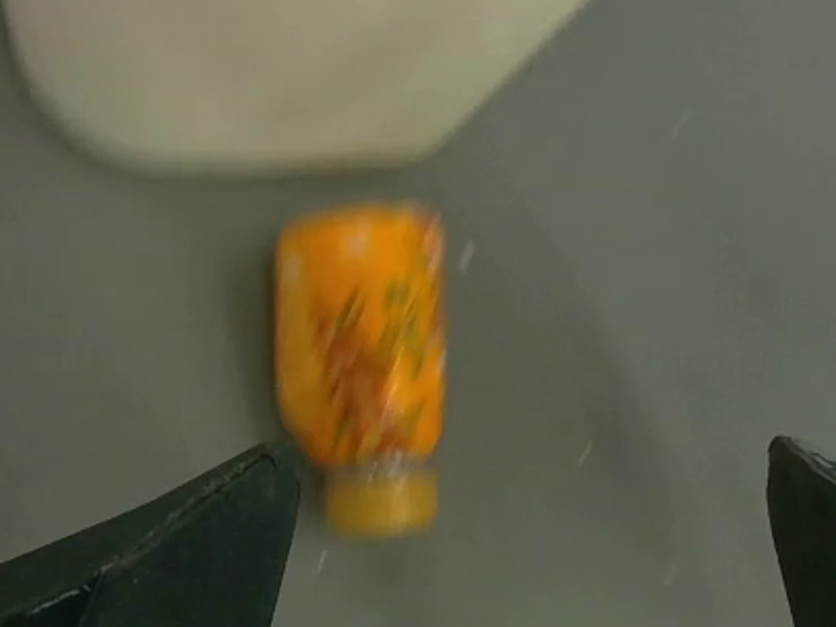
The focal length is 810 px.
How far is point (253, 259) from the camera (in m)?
0.328
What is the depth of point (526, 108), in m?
0.415
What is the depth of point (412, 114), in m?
0.324
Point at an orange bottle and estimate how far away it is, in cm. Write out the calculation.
Location: (359, 282)
Opposite edges: (360, 207), (360, 534)
Size in the image = 534 - 207 = 327 px
Real size ≈ 11.7 cm
Depth = focal length · real size / size in the image = 810 · 11.7 / 327 = 29.0 cm
